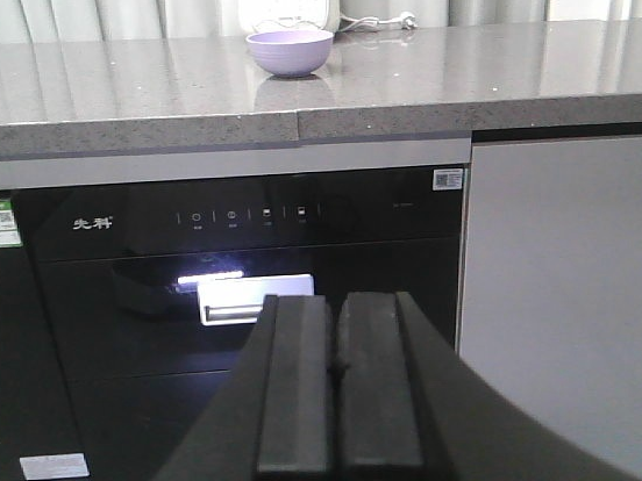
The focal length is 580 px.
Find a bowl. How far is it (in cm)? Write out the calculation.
Location: (291, 54)
Edge pixels: (251, 54), (328, 54)
Size in the image = 328 - 251 = 77 px
Real size ≈ 11.4 cm
Distance = focal length · real size / size in the image = 580 · 11.4 / 77 = 85.9 cm
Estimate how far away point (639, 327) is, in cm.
89.5
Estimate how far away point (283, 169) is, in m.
0.76
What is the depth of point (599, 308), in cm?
87.6
